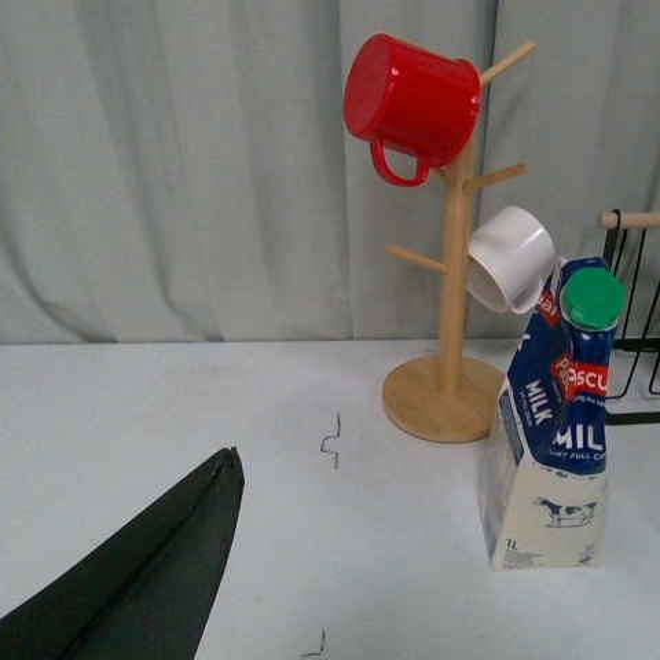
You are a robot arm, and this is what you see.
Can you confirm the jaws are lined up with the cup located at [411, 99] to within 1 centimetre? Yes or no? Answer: No.
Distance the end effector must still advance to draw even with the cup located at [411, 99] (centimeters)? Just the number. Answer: 28.2
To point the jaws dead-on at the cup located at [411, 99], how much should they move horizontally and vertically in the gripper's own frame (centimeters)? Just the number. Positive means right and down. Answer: -0.5, -2.9
